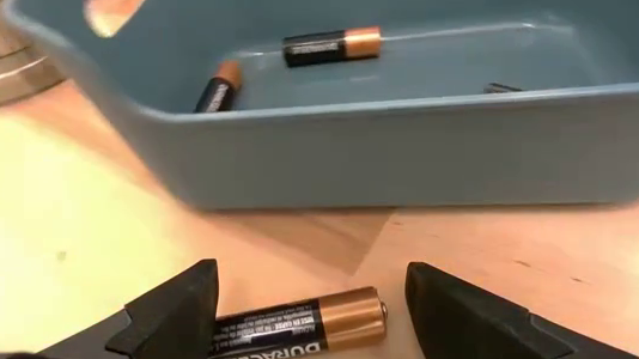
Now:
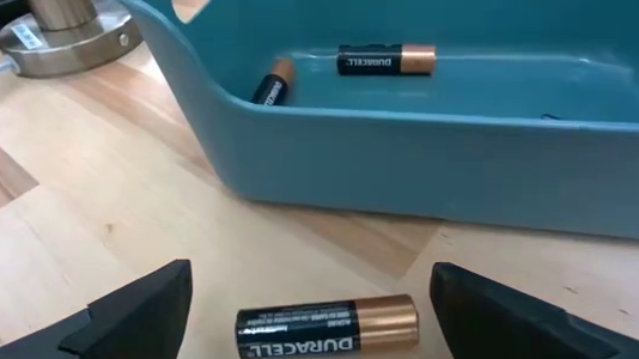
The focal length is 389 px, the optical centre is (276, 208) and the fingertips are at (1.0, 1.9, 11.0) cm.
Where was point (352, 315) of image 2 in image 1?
[315, 315]
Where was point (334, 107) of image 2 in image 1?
[280, 105]
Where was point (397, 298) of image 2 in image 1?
[362, 292]
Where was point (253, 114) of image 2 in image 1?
[186, 125]
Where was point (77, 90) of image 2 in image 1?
[28, 116]
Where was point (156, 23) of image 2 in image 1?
[53, 47]
